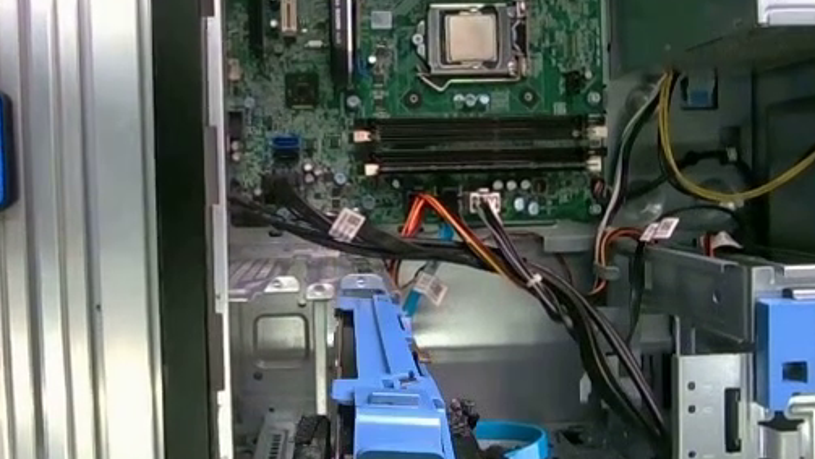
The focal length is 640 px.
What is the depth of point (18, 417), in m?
0.43
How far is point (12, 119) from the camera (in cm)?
41.6
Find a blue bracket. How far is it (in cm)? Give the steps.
Location: (809, 339)
Opposite edges: (810, 300), (810, 393)
Apparent size = 393 − 300 = 93 px
Real size ≈ 3.9 cm
Distance from the camera = focal length × real size / apparent size = 640 × 3.9 / 93 = 26.8 cm
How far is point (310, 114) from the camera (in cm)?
40.9
